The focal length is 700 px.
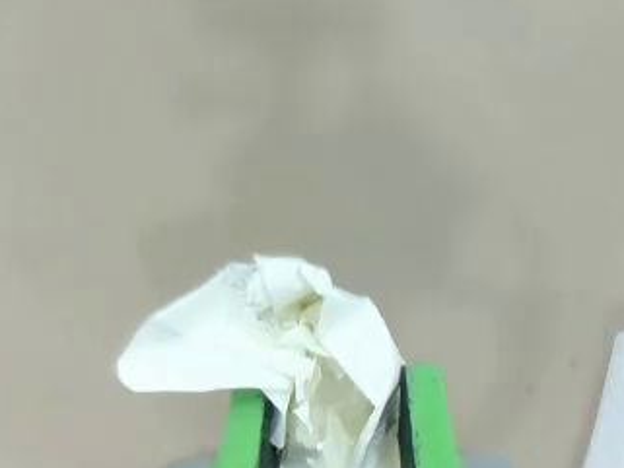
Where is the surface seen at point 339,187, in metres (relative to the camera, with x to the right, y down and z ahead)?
(0.012, -0.021, 0.323)

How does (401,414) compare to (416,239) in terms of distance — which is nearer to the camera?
(401,414)

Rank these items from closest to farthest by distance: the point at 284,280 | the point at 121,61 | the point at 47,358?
1. the point at 284,280
2. the point at 121,61
3. the point at 47,358

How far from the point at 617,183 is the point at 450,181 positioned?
8.5cm

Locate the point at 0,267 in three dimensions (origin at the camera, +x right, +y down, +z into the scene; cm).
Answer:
(-15.4, 1.7, 32.8)

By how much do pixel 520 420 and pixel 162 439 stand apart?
0.183 metres

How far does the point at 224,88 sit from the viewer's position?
12.38 inches

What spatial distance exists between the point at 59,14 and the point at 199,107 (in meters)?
0.082

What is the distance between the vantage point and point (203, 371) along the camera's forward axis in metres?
0.125

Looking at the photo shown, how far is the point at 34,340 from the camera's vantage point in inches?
13.18

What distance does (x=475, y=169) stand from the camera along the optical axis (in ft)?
1.057

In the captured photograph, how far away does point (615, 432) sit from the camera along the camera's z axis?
1.035 ft

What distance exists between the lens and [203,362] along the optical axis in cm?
12.6

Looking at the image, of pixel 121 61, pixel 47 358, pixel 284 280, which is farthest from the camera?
pixel 47 358

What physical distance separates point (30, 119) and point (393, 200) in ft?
0.579

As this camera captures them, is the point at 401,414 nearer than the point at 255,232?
Yes

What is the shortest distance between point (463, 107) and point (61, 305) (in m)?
0.215

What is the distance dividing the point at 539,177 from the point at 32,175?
242 mm

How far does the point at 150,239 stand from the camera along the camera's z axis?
32.6cm

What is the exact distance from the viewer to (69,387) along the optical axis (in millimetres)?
339

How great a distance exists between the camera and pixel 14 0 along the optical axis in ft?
1.002

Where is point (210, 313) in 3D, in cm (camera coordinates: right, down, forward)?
(-1.8, 1.5, 12.8)

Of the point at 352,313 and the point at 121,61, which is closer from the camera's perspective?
the point at 352,313
